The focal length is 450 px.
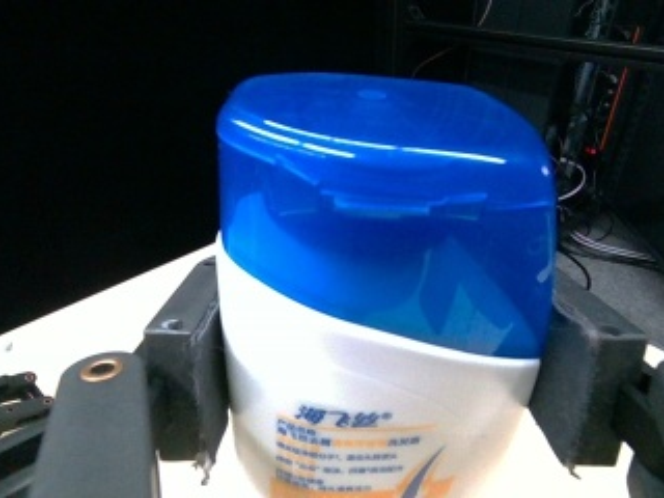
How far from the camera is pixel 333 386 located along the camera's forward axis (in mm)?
67

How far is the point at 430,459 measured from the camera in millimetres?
74

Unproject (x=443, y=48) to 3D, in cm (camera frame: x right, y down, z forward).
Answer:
(31.7, -57.2, 128.6)

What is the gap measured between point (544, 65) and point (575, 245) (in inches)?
28.92

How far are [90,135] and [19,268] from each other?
10.81 inches

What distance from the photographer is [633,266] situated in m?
1.54

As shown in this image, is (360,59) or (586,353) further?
(360,59)

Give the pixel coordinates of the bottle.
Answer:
[355,405]

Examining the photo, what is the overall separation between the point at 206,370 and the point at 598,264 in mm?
1758

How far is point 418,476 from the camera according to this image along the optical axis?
7.5 centimetres

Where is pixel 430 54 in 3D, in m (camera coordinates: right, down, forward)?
(0.283, -0.558, 1.295)

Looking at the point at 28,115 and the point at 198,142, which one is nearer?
the point at 28,115

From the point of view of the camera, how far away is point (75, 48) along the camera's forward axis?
73.3 centimetres

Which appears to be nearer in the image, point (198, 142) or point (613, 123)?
point (198, 142)

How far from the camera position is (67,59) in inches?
28.80

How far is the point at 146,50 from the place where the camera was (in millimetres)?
803

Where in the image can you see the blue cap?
(386, 196)

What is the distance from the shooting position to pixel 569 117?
146.7cm
